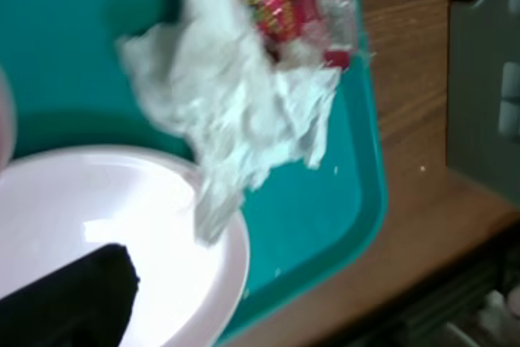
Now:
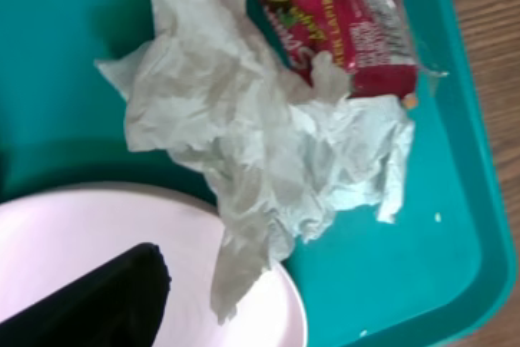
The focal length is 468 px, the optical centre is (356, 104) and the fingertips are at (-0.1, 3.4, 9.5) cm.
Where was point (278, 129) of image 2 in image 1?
[262, 92]
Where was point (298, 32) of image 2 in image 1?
[263, 24]
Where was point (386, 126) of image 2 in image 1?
[316, 95]
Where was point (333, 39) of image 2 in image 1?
[290, 31]
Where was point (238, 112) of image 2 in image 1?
[242, 77]
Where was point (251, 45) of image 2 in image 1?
[250, 30]
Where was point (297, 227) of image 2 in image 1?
[248, 178]
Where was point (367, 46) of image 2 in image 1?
[315, 37]
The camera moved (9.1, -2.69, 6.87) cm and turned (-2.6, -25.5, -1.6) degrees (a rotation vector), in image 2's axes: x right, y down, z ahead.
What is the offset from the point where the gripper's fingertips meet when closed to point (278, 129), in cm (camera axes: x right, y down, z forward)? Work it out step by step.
In image 1: (262, 92)
Lens distortion: small
Without the rotation = (262, 92) rotated by (2.6, 25.5, 1.6) degrees = (475, 70)
Shift in x = 475 - 278 = 197 px
Pixels from centre = 475 - 356 = 119 px
Depth = (focal length * move right - pixels from centre * move ahead) / shift = (468 * 9.1 - 119 * 6.87) / 197 = (4258.8 - 817.53) / 197 = 3441.27 / 197 = 17.5 cm
Right of the camera = (x - centre x) * depth / focal length = (278 - 356) * 17.5 / 468 = -2.9 cm
Down from the camera = (y - centre y) * depth / focal length = (129 - 104) * 17.5 / 468 = 0.9 cm
Offset = (right, down, depth) - fingertips = (-2.9, 0.9, 17.5) - (-0.1, 3.4, 9.5) = (-2.8, -2.5, 8.0) cm
Between the fingers? no
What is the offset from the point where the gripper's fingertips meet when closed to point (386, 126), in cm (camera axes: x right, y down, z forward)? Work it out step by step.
In image 1: (316, 95)
Lens distortion: small
Without the rotation = (316, 95) rotated by (2.6, 25.5, 1.6) degrees = (533, 74)
Shift in x = 533 - 386 = 147 px
Pixels from centre = 533 - 356 = 177 px
Depth = (focal length * move right - pixels from centre * move ahead) / shift = (468 * 9.1 - 177 * 6.87) / 147 = (4258.8 - 1215.99) / 147 = 3042.81 / 147 = 20.7 cm
Right of the camera = (x - centre x) * depth / focal length = (386 - 356) * 20.7 / 468 = 1.3 cm
Down from the camera = (y - centre y) * depth / focal length = (126 - 104) * 20.7 / 468 = 1.0 cm
Offset = (right, down, depth) - fingertips = (1.3, 1.0, 20.7) - (-0.1, 3.4, 9.5) = (1.4, -2.4, 11.2) cm
Between the fingers? no
